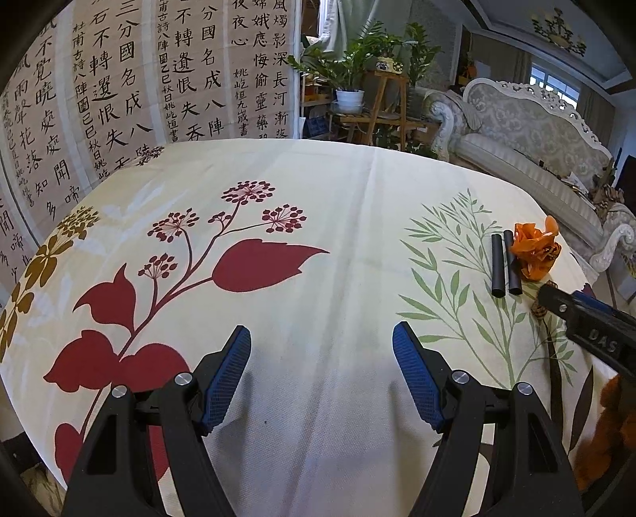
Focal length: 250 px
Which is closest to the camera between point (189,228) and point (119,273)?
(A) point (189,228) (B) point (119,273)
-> (B) point (119,273)
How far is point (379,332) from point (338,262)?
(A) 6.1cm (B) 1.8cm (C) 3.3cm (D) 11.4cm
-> (A) 6.1cm
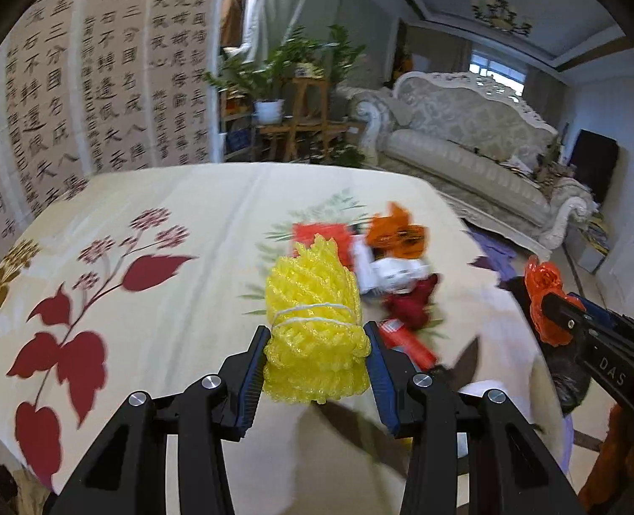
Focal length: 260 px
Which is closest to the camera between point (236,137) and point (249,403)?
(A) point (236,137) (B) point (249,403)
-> (B) point (249,403)
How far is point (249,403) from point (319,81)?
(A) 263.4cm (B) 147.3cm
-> (B) 147.3cm
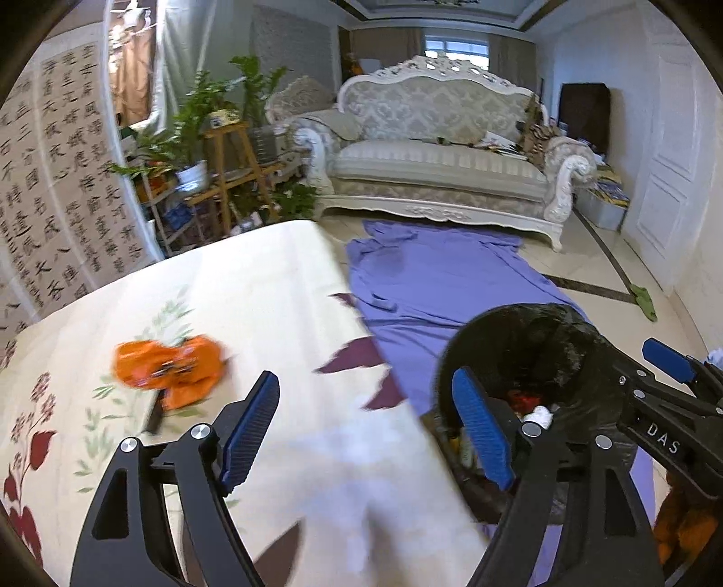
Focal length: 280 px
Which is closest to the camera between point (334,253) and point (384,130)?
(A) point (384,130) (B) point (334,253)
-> (B) point (334,253)
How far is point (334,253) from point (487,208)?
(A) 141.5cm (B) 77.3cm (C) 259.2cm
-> (A) 141.5cm
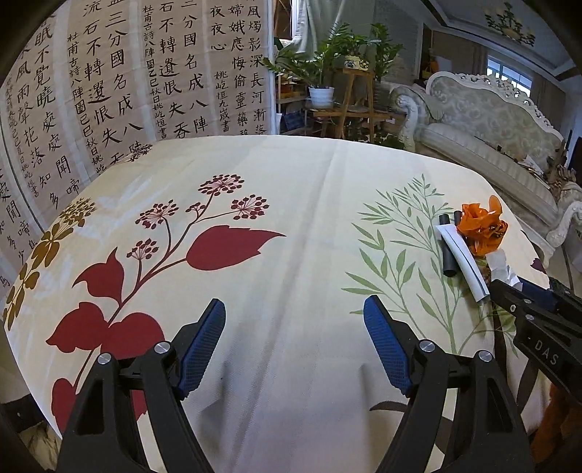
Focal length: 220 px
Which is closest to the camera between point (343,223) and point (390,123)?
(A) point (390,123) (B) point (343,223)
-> (B) point (343,223)
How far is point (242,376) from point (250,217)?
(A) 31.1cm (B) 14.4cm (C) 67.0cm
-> (B) 14.4cm
